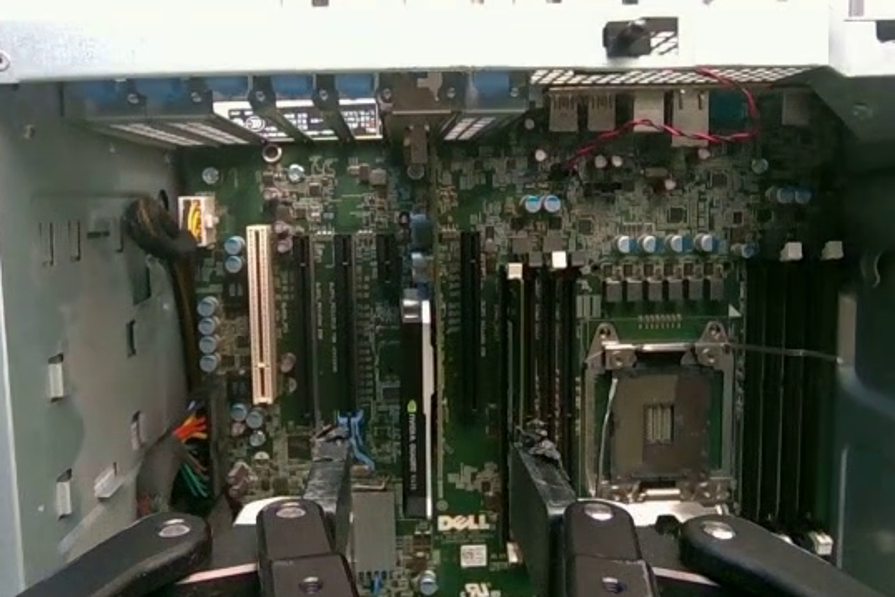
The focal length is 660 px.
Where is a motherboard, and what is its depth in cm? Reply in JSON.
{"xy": [478, 300], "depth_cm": 31.7}
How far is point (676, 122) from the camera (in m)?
0.291
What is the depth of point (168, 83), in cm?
19.8
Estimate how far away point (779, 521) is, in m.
0.330
